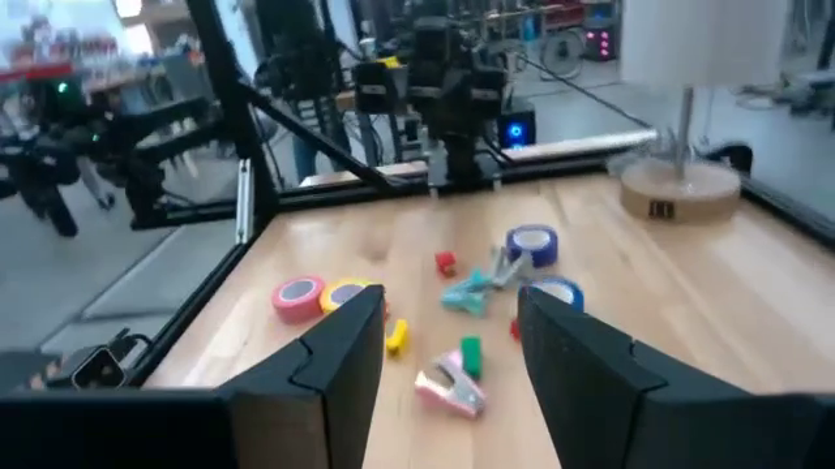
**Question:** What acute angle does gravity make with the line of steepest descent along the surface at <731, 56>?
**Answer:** about 10 deg

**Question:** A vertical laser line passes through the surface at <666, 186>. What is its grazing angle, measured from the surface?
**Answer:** about 86 deg

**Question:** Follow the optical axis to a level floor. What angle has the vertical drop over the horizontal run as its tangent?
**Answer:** about 27 deg

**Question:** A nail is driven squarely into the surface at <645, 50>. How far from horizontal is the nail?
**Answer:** about 1 deg

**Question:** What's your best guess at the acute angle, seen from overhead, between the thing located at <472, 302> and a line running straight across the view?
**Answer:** about 35 deg

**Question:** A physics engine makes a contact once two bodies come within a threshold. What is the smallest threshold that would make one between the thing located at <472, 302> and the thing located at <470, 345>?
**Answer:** about 5.4 cm

